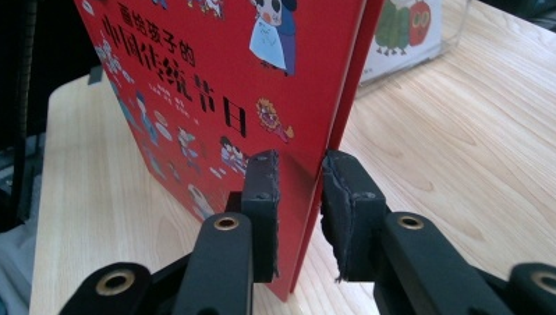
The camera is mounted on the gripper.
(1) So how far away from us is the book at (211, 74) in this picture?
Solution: 118 millimetres
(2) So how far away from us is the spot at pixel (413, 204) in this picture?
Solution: 251 millimetres
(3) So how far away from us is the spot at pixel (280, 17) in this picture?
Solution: 76 millimetres
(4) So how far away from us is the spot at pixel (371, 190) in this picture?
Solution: 75 millimetres
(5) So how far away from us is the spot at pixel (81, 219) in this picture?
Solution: 302 millimetres
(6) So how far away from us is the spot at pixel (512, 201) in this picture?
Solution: 239 millimetres
